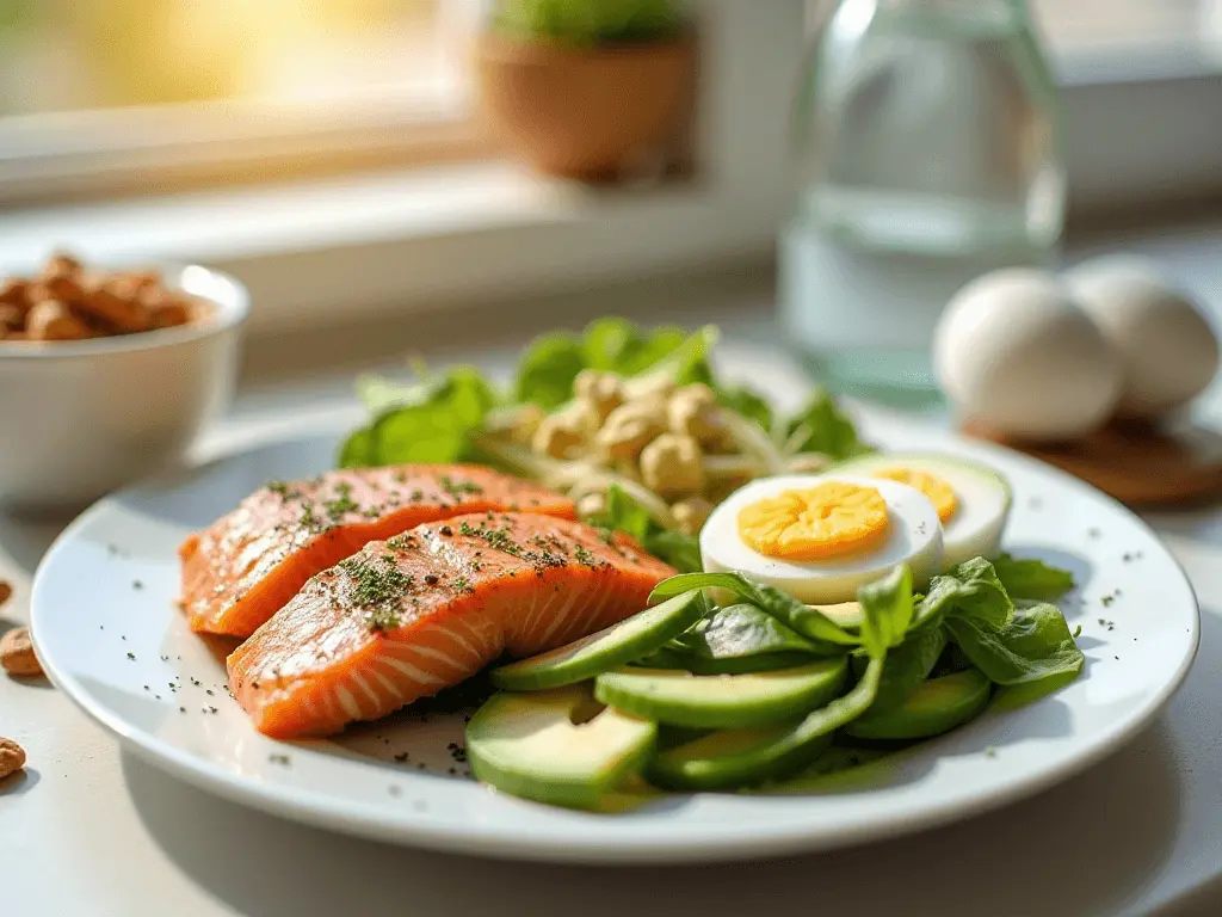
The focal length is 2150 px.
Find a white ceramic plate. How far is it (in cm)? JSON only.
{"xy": [425, 775], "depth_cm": 47.9}
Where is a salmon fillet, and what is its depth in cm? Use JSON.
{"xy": [434, 616], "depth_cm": 50.2}
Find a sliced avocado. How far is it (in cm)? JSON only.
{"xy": [721, 694], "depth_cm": 47.4}
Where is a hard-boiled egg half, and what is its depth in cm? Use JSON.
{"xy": [822, 535], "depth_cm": 53.3}
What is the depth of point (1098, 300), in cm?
71.3
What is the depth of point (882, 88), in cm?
78.2
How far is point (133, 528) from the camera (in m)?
0.595
